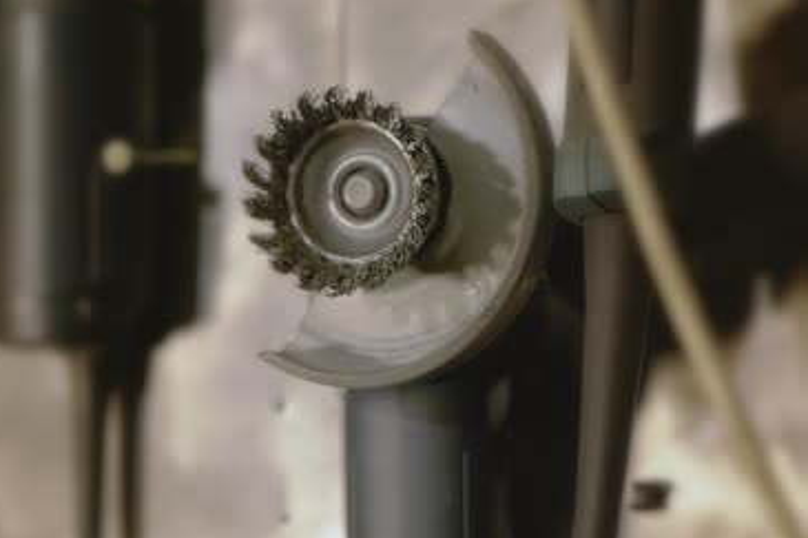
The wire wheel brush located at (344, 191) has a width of 0.074 metres.
